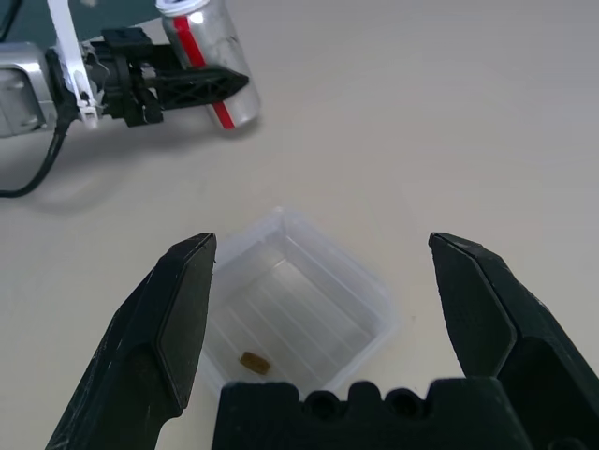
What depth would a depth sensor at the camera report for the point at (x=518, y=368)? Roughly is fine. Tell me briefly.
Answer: The point at (x=518, y=368) lies at roughly 78 mm from the camera.
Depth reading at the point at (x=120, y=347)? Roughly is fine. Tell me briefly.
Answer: The camera sees the point at (x=120, y=347) at a depth of 75 mm.
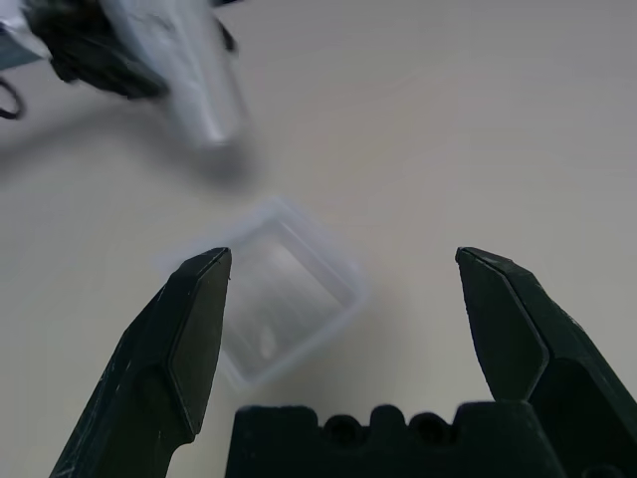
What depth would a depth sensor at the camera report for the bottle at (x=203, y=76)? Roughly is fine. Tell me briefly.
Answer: The bottle at (x=203, y=76) lies at roughly 236 mm from the camera.
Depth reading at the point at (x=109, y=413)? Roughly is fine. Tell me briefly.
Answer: The camera sees the point at (x=109, y=413) at a depth of 65 mm.
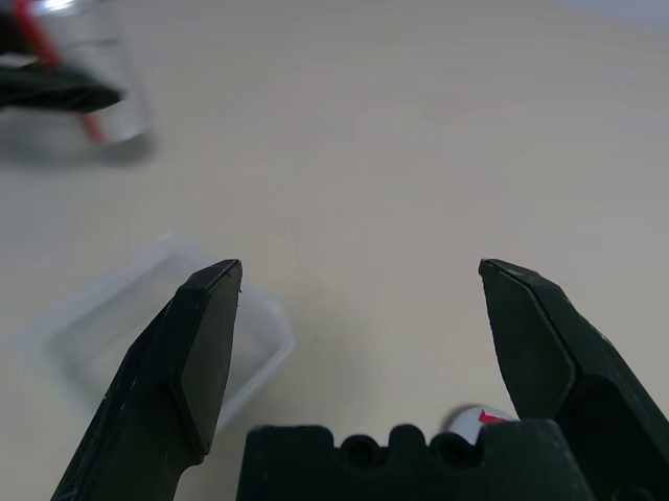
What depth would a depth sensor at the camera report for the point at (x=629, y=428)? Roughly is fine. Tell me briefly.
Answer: The point at (x=629, y=428) lies at roughly 68 mm from the camera.
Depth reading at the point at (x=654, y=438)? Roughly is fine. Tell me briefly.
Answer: The camera sees the point at (x=654, y=438) at a depth of 64 mm.
